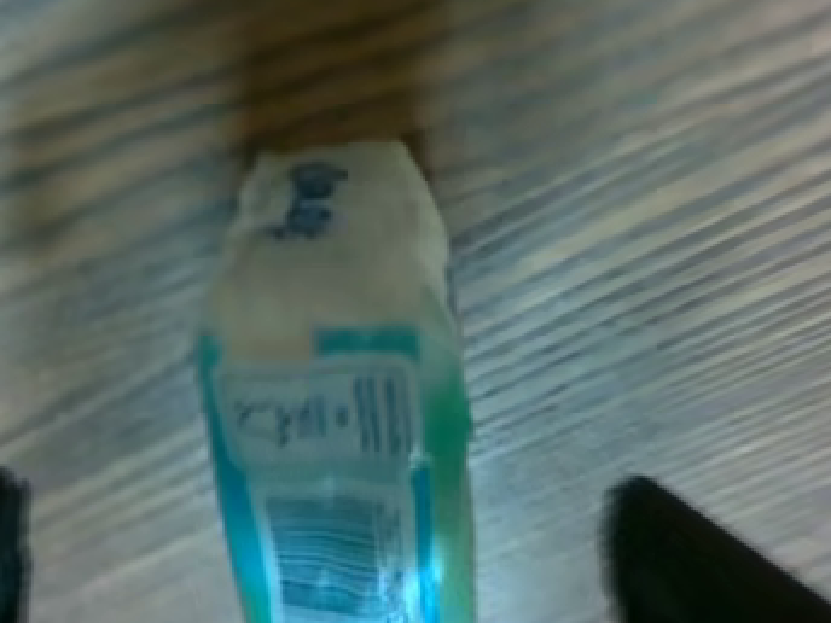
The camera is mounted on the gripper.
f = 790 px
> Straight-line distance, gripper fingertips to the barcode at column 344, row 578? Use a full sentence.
The gap between the jaw tips and the barcode at column 344, row 578 is about 0.016 meters.
